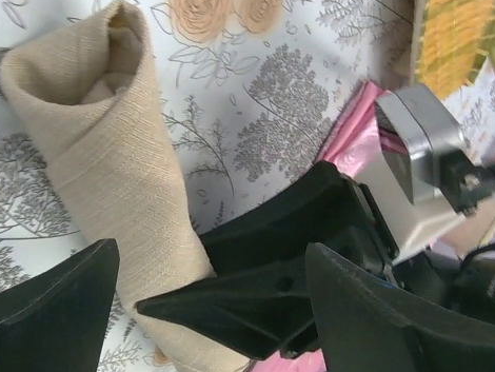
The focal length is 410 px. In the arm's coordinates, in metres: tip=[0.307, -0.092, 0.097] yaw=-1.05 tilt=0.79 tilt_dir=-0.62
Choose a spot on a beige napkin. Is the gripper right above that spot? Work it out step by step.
Beige napkin: at (80, 84)
Going straight down, the gripper lands at: (141, 200)
Error right in the picture ~ -0.006 m
Error up in the picture ~ 0.045 m
Picture right, in the arm's axes = (cos(yaw), sin(yaw)) = (cos(-1.05), sin(-1.05)) = (0.498, -0.867)
Picture up, in the arm's axes = (-sin(yaw), cos(yaw)) = (0.867, 0.498)
Move = error right * picture right + error up * picture up = -0.006 * (0.498, -0.867) + 0.045 * (0.867, 0.498) = (0.036, 0.028) m
Target = tip + move = (0.307, -0.092) + (0.036, 0.028) = (0.343, -0.064) m
Length of the move = sqrt(0.036**2 + 0.028**2) = 0.046 m
Lined up (within 0.02 m)? 0.046 >= 0.02, so no
